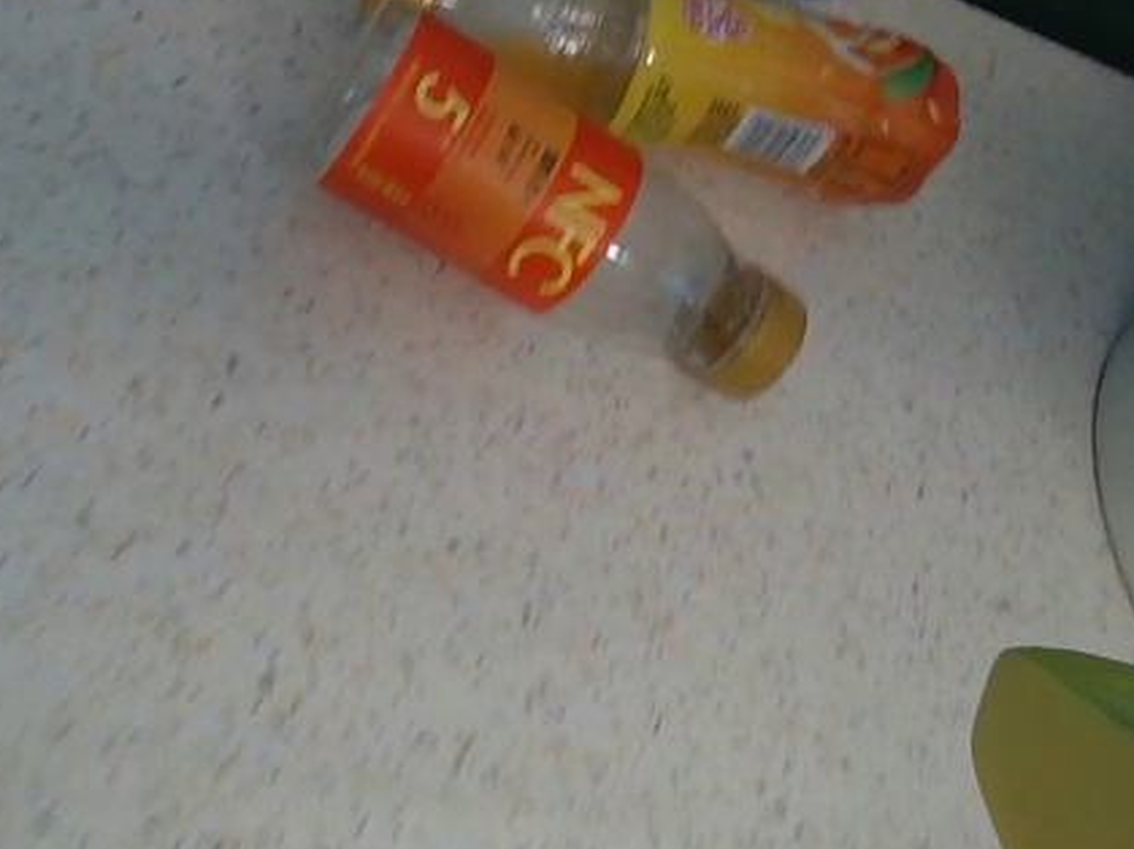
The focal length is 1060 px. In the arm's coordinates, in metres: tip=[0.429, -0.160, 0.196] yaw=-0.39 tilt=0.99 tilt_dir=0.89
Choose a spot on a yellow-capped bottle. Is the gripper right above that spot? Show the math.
Yellow-capped bottle: at (843, 109)
Where the gripper would land: (142, 770)
Offset right in the image ≈ 0.188 m
Offset up in the image ≈ 0.202 m
Image right, in the arm's axes = (cos(yaw), sin(yaw)) = (cos(-0.39), sin(-0.39)) = (0.925, -0.380)
Image up, in the arm's axes = (-sin(yaw), cos(yaw)) = (0.380, 0.925)
Move = offset right × image right + offset up × image up = 0.188 × (0.925, -0.380) + 0.202 × (0.380, 0.925) = (0.251, 0.115) m
Goal = tip + move = (0.429, -0.160) + (0.251, 0.115) = (0.680, -0.045) m
Distance to move = √(0.251² + 0.115²) = 0.276 m
Lined up (within 0.02 m)? 0.276 ≥ 0.02, so no
